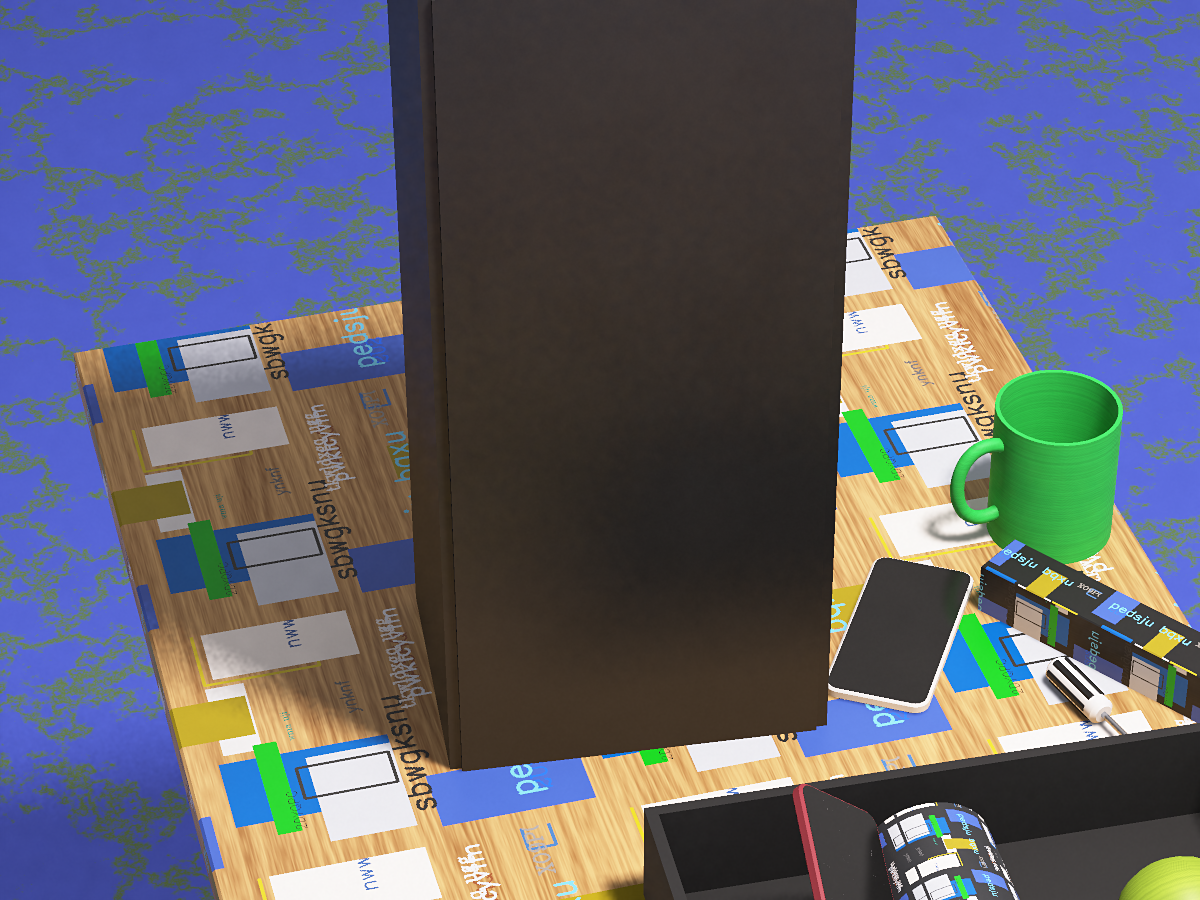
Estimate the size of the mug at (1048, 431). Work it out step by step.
Physical size ~ 12.6 cm
Edges: (1022, 542), (1063, 370)
Size in pixels = sqrt((1063 - 1022)**2 + (542 - 370)**2) = 177 px
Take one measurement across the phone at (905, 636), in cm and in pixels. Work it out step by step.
Physical size ~ 7.4 cm
Edges: (851, 616), (948, 652)
Size in pixels = sqrt((948 - 851)**2 + (652 - 616)**2) = 103 px
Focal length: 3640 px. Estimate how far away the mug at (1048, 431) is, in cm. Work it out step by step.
Distance from the camera = focal length * physical size / size in pixels = 3640 * 12.6 / 177 = 259.1 cm
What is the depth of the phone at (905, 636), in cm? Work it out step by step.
Distance from the camera = focal length * physical size / size in pixels = 3640 * 7.4 / 103 = 261.5 cm
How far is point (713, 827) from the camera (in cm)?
227.3
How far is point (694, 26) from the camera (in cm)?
208.3
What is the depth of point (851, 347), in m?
2.777
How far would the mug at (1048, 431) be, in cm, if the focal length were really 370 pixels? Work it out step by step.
Distance from the camera = focal length * physical size / size in pixels = 370 * 12.6 / 177 = 26.3 cm
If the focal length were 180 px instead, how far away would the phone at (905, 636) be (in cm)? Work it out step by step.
Distance from the camera = focal length * physical size / size in pixels = 180 * 7.4 / 103 = 12.9 cm
